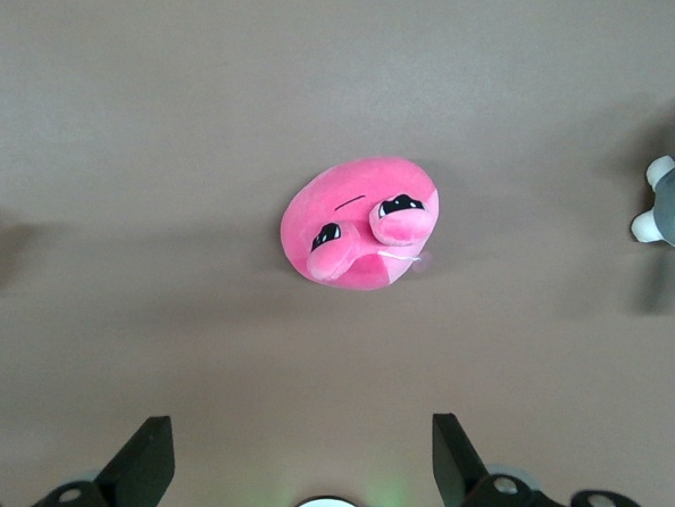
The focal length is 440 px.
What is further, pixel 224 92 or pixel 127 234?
pixel 127 234

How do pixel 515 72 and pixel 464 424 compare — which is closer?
pixel 515 72

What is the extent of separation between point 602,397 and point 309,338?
0.44m

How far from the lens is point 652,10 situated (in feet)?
1.74

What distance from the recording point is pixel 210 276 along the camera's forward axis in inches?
23.86

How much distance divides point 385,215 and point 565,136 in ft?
1.02

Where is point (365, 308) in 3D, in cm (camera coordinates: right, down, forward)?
(3.9, 7.7, 61.5)

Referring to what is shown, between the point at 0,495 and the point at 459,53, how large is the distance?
3.112ft

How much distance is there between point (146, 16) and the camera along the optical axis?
0.53 m

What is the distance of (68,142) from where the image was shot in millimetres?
567

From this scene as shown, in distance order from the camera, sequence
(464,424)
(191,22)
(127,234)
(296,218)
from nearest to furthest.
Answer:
1. (296,218)
2. (191,22)
3. (127,234)
4. (464,424)

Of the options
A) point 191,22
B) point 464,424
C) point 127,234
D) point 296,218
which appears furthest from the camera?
point 464,424

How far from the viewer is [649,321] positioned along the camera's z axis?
24.29 inches

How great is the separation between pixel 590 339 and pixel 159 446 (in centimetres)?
64.3

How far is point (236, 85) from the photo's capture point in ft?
1.81

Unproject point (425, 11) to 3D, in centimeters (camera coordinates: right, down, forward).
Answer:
(10.6, -29.0, 53.1)

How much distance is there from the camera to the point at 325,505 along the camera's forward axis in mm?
674

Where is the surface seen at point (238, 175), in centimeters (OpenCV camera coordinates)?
(-13.0, -10.2, 57.6)

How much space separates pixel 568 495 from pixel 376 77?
0.69 meters

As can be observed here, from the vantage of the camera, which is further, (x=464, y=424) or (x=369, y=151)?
(x=464, y=424)

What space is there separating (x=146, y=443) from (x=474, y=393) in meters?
0.60

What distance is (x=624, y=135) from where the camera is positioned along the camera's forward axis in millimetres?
561

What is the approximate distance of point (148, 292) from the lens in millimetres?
612
